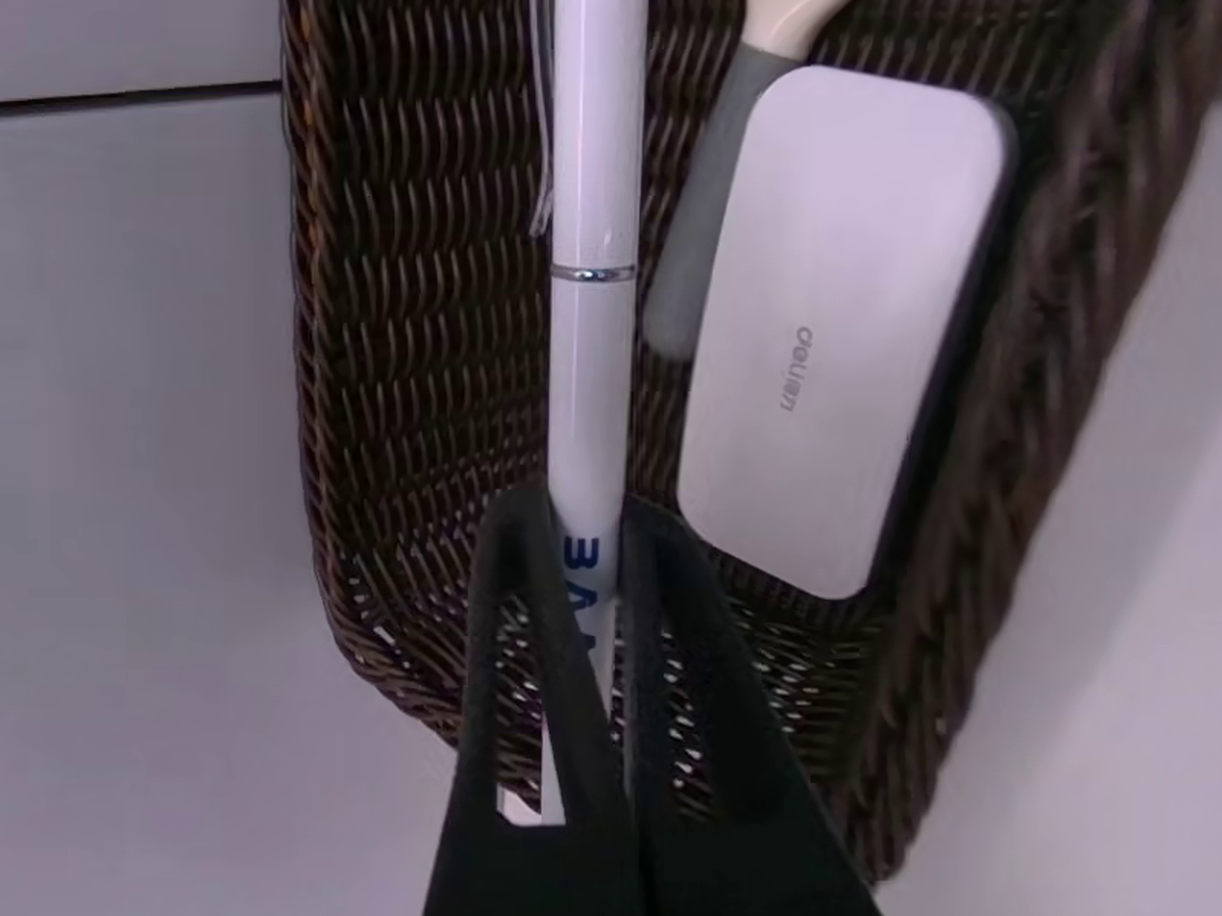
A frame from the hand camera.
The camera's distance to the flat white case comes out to 232 millimeters.
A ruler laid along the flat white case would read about 122 millimeters.
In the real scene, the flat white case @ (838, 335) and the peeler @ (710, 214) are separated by 48 millimeters, point to point.
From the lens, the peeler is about 251 millimeters away.
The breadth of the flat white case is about 59 millimeters.
